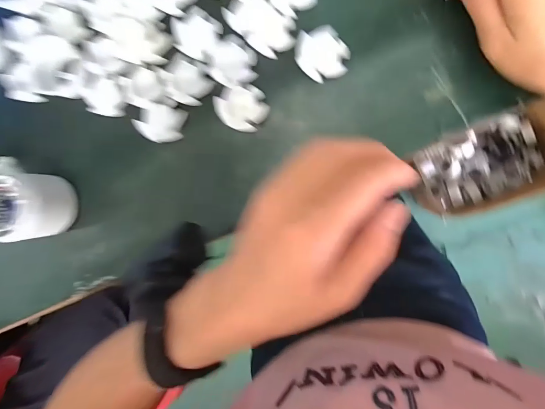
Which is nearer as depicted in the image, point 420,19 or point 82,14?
point 420,19

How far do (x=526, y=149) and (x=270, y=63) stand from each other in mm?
806

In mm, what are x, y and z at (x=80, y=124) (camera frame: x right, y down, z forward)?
(-228, -98, 395)

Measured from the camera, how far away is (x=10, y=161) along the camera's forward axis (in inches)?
12.73

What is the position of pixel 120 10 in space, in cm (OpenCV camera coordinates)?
(-14.4, -18.6, 30.2)

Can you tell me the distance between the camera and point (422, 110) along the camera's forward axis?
0.253 meters

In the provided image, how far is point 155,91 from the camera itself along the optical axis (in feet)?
0.974

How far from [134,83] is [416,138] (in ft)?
0.861

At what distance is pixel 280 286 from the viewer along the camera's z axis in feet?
0.542

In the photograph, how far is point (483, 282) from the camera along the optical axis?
2.951 feet

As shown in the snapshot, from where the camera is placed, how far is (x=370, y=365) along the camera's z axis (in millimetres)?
266

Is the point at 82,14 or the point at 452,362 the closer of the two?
the point at 452,362

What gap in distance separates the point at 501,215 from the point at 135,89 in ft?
3.179

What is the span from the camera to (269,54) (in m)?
0.279

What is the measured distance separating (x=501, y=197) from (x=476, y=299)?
13.69 inches

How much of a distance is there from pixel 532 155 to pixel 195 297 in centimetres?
92.5

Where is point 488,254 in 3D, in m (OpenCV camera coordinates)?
(0.621, 0.139, 0.891)

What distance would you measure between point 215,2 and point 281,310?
274mm

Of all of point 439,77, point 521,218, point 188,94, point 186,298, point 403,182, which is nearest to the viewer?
point 403,182

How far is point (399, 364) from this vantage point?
26.1 cm

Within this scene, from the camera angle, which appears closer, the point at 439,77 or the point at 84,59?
the point at 439,77

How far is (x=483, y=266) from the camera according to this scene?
0.896 metres

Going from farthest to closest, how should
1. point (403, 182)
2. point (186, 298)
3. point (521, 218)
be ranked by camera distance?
point (521, 218) → point (186, 298) → point (403, 182)
